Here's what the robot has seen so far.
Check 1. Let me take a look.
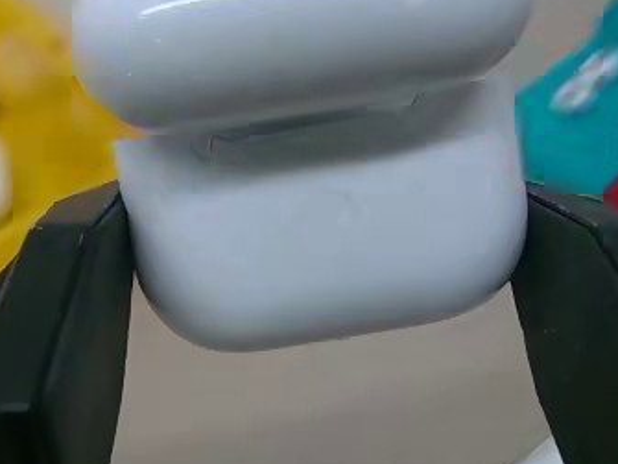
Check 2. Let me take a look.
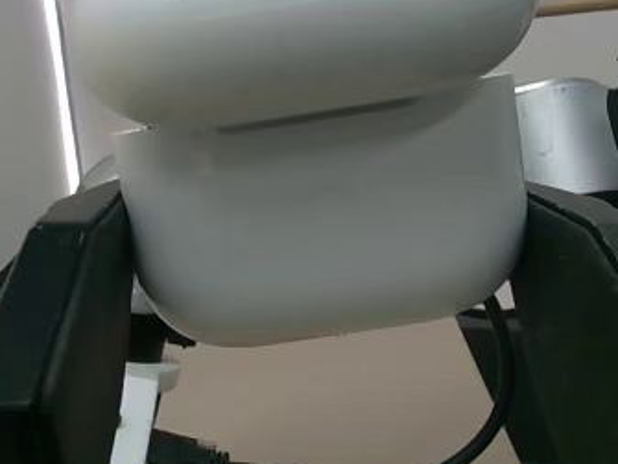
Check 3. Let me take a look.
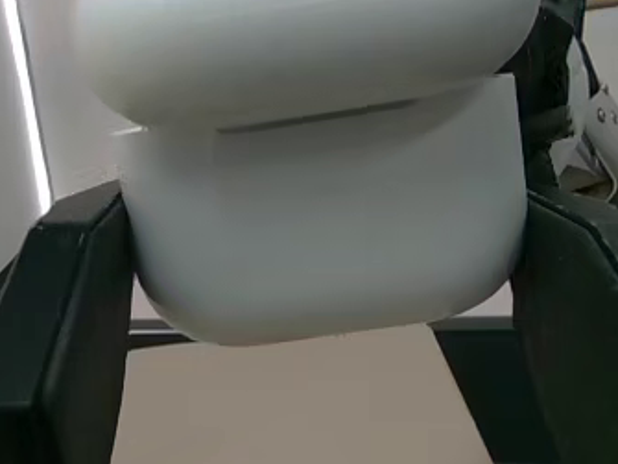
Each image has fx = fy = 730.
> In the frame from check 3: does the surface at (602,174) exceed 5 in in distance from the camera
Yes.
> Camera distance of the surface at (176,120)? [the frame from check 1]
3.0 in.
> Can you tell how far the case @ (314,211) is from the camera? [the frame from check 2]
3.4 in.
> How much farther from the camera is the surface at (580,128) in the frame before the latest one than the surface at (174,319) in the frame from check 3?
8.8 in.
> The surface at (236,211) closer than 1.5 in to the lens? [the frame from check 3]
No.
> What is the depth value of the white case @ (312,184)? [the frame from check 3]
3.4 in.
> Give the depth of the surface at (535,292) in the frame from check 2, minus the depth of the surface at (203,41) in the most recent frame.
0.9 in.
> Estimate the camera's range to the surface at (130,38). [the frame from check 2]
2.7 in.
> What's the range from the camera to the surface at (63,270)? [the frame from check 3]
2.9 in.
